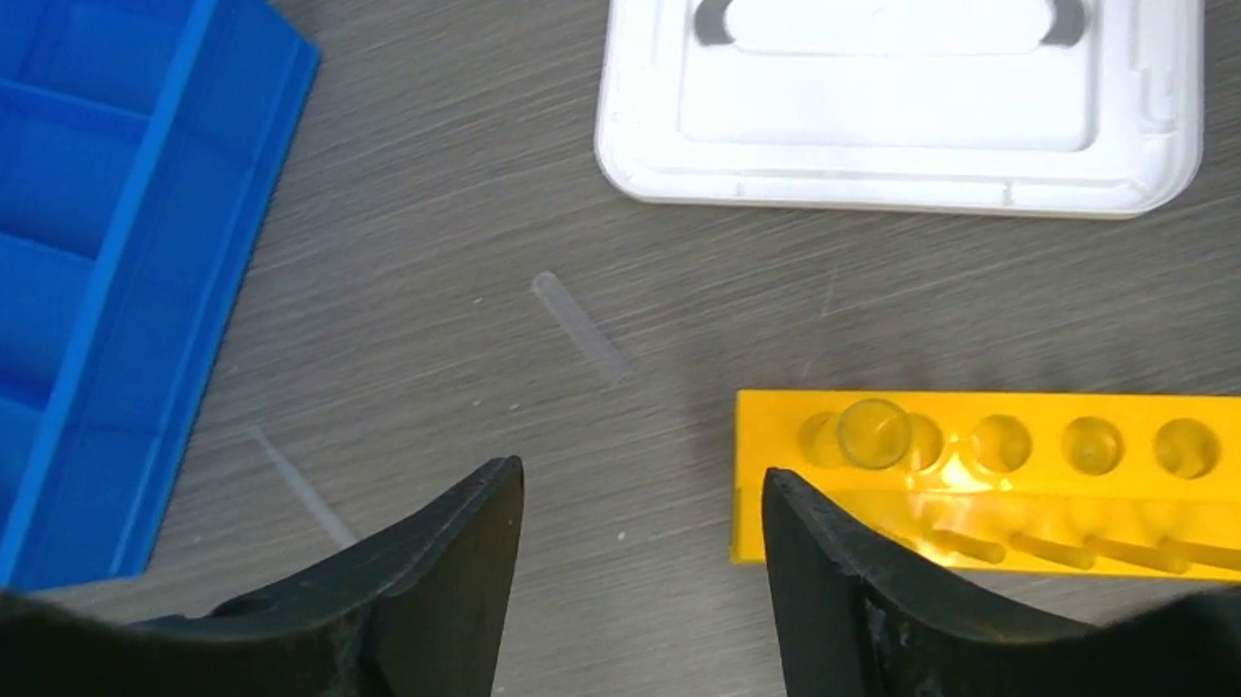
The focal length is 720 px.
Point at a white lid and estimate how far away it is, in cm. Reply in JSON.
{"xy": [960, 106], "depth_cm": 37.0}
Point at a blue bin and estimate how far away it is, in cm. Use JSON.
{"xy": [66, 108], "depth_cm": 40.5}
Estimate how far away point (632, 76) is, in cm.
39.3
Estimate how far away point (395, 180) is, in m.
0.42
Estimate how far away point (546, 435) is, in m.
0.39
